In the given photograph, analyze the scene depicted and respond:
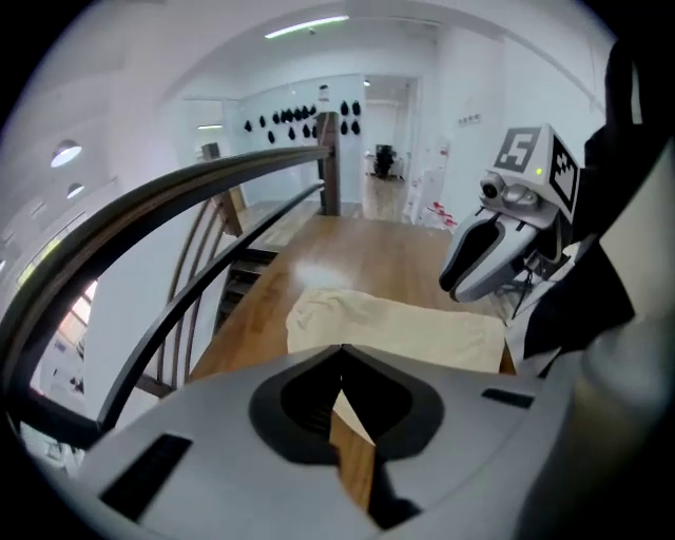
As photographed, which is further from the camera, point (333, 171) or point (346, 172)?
point (346, 172)

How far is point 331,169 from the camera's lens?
1119mm

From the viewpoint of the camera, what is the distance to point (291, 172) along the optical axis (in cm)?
285.1

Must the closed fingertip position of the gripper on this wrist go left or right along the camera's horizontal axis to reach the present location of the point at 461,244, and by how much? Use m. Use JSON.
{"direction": "right", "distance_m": 0.138}

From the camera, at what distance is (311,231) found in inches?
23.29

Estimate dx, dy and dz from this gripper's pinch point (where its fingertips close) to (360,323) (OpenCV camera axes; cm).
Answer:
(3.3, 4.8, 18.1)

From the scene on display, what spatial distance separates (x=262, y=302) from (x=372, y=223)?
0.500 meters

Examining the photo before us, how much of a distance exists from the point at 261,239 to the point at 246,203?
6.602 feet

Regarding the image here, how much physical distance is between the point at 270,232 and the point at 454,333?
248.9 cm

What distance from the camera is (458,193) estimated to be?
135.0 centimetres

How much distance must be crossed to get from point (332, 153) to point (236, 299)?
6.059ft

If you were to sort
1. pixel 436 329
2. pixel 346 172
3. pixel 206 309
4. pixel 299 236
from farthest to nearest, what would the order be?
pixel 346 172, pixel 206 309, pixel 299 236, pixel 436 329

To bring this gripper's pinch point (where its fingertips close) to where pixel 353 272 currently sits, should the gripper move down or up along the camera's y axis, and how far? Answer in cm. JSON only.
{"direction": "up", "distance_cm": 4.6}

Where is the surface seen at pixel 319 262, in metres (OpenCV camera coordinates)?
(-0.054, -0.022, 0.447)

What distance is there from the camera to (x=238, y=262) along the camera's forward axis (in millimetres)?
1909

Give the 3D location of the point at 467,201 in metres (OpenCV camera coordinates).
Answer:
(1.203, -0.634, 1.174)

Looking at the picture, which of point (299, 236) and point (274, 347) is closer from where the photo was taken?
point (274, 347)

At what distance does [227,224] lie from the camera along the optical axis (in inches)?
68.78

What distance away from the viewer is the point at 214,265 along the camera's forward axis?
35.2 cm

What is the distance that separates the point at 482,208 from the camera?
15.0 centimetres

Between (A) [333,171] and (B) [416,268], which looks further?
(A) [333,171]

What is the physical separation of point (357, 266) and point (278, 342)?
0.872ft

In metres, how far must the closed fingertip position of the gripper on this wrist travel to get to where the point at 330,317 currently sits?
0.194

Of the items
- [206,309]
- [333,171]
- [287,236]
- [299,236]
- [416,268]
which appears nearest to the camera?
[416,268]

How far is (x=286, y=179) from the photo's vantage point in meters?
2.966

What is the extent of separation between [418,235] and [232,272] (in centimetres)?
211.1

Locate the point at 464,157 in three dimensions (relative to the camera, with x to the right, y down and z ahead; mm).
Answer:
(1273, -1135, 1152)
